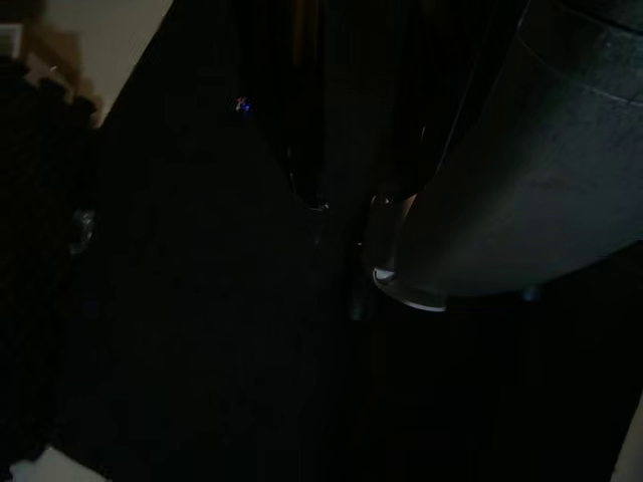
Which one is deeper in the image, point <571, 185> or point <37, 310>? point <37, 310>
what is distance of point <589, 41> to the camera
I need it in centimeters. 9
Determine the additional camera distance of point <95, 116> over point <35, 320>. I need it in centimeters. 8
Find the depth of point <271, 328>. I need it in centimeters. 58
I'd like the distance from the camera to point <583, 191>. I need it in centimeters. 12
